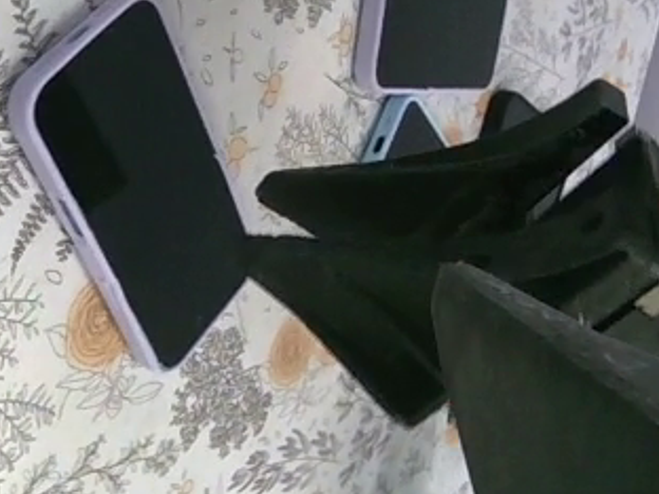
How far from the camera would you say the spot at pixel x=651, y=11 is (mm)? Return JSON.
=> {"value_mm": 868}
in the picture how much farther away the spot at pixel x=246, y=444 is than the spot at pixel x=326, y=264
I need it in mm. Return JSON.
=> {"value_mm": 179}
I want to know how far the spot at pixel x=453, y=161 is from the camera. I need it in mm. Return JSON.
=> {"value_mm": 316}
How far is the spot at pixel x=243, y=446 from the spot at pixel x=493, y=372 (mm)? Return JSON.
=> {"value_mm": 358}
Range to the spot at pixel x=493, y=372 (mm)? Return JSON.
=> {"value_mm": 125}
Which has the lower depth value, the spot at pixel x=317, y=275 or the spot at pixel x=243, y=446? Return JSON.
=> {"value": "spot at pixel x=317, y=275"}
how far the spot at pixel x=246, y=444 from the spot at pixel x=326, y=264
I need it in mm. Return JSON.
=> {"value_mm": 206}
